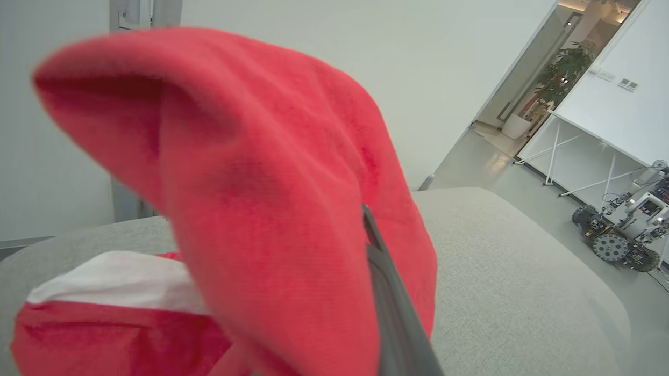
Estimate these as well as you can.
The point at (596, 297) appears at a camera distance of 52 cm.
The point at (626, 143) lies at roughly 249 cm from the camera.
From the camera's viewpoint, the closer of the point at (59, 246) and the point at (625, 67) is the point at (59, 246).
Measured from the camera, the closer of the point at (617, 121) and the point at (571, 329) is the point at (571, 329).
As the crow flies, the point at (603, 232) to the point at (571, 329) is 239 cm.
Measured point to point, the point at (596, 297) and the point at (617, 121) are 325 cm apart.
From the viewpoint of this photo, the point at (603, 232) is 201 cm away.
